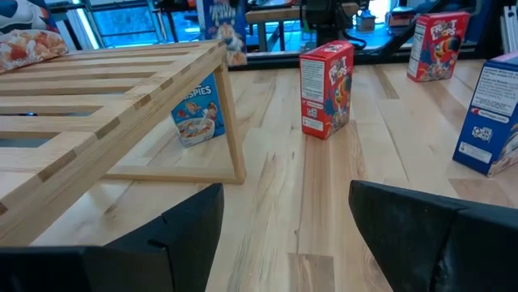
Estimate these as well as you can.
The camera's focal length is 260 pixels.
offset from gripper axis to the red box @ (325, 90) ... right by 7.8 centimetres and up by 0.7 centimetres
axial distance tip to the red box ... 27.1 centimetres
